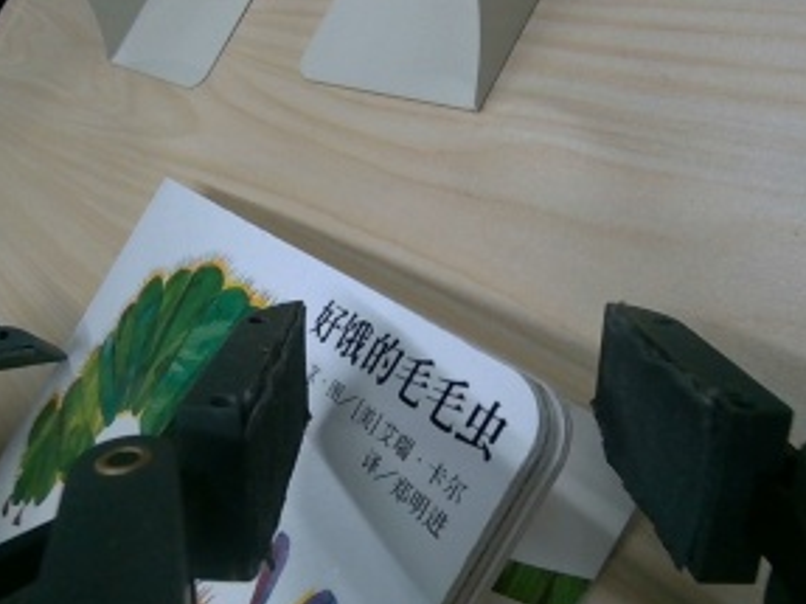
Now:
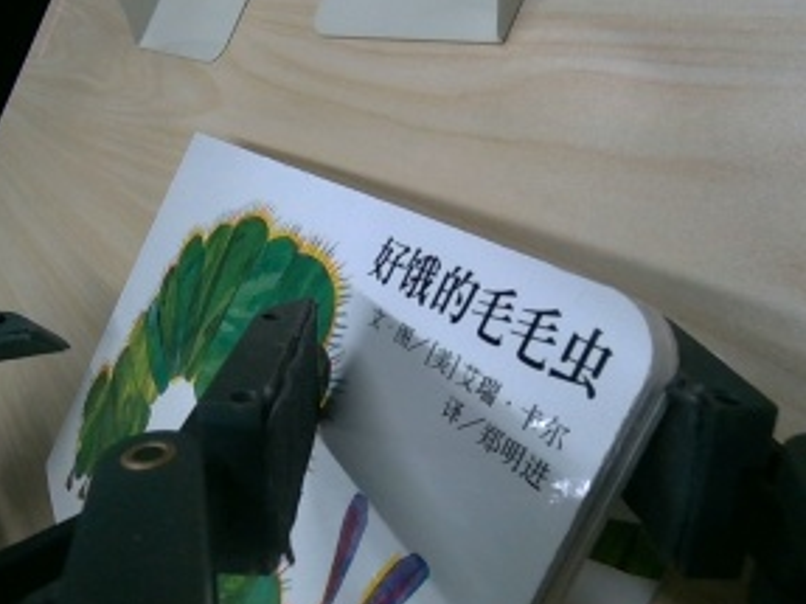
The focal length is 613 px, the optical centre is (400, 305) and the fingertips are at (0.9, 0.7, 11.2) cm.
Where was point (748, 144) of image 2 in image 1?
[678, 223]
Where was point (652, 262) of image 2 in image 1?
[588, 324]
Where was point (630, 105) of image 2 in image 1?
[586, 179]
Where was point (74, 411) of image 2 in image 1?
[18, 438]
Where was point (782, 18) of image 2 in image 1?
[708, 124]
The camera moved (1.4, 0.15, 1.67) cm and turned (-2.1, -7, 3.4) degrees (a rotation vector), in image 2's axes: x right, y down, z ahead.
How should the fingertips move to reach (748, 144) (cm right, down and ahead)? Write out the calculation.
In image 1: (678, 223)
Lens distortion: small
With the camera's turn undone = (678, 223) rotated by (2.1, 7, -3.4) degrees = (770, 174)
Parallax in y = 174 − 144 = 30 px
Pixels from centre = 174 − 305 = -131 px
Depth = (focal length × move down − pixels from centre × move ahead) ÷ parallax = (613 × 0.15 − (-131) × 1.67) ÷ 30 = (91.95 − (-218.77)) ÷ 30 = 310.72 ÷ 30 = 10.4 cm
Right of the camera = (x − centre x) × depth ÷ focal length = (748 − 400) × 10.4 ÷ 613 = 5.9 cm
Down from the camera = (y − centre y) × depth ÷ focal length = (144 − 305) × 10.4 ÷ 613 = -2.7 cm
Offset = (right, down, depth) − fingertips = (5.9, -2.7, 10.4) − (0.9, 0.7, 11.2) = (5.0, -3.4, -0.8) cm
If I closed now, would that point be between the fingertips? no
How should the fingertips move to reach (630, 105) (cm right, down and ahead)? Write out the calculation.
In image 1: (586, 179)
Lens distortion: small
With the camera's turn undone = (586, 179) rotated by (2.1, 7, -3.4) degrees = (664, 135)
Parallax in x = 664 − 630 = 34 px
Pixels from centre = 664 − 400 = 264 px
Depth = (focal length × move right − pixels from centre × move ahead) ÷ parallax = (613 × 1.4 − 264 × 1.67) ÷ 34 = (858.2 − 440.88) ÷ 34 = 417.32 ÷ 34 = 12.3 cm
Right of the camera = (x − centre x) × depth ÷ focal length = (630 − 400) × 12.3 ÷ 613 = 4.6 cm
Down from the camera = (y − centre y) × depth ÷ focal length = (105 − 305) × 12.3 ÷ 613 = -4.0 cm
Offset = (right, down, depth) − fingertips = (4.6, -4.0, 12.3) − (0.9, 0.7, 11.2) = (3.7, -4.7, 1.1) cm
If I closed now, would that point be between the fingertips? no
